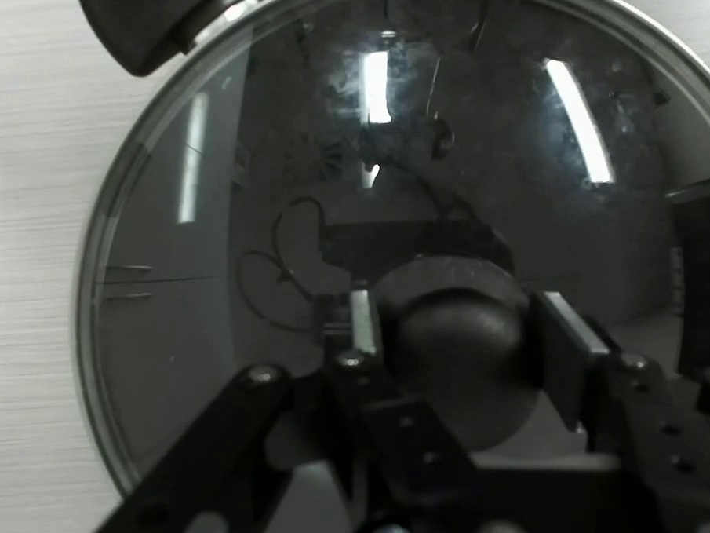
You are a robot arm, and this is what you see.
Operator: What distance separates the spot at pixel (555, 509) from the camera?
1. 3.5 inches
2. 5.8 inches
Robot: 1
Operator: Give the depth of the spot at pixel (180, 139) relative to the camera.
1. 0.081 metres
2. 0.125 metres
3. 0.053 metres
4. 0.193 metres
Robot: 4
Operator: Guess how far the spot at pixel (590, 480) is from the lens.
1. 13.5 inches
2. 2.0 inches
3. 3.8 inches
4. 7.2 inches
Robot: 3
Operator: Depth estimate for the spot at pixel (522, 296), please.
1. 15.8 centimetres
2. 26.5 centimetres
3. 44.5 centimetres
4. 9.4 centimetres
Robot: 1
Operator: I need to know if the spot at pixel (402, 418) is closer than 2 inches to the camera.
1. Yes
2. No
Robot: 2
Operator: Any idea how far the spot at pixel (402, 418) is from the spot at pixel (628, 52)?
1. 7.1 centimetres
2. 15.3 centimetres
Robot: 2
